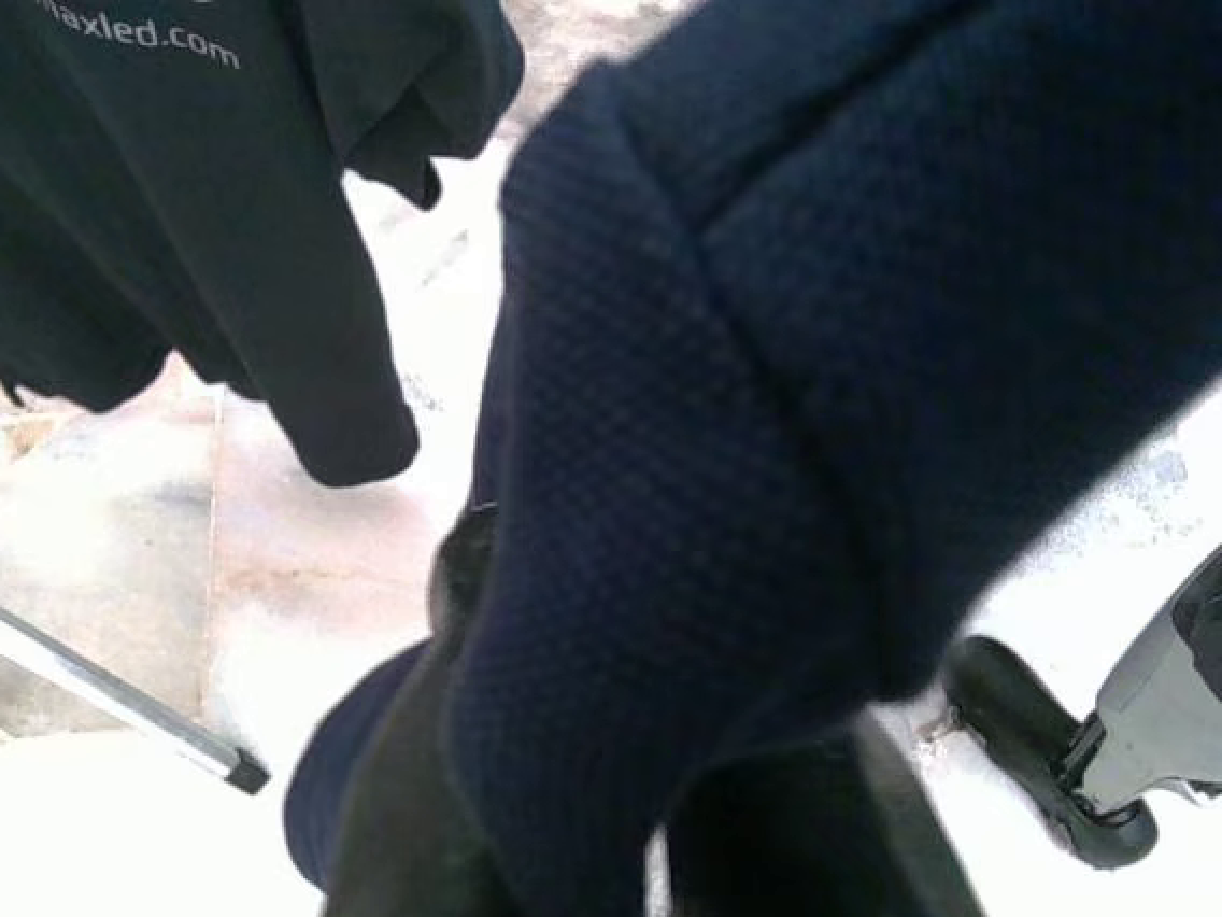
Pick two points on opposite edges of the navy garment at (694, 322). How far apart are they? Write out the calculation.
Real size ≈ 4.4 cm
Opposite edges: (517, 157), (980, 588)
Apparent size = sqrt((980 - 517)^2 + (588 - 157)^2) = 633 px
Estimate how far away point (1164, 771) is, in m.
0.457
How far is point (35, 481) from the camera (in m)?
0.862
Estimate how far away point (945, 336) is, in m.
0.051
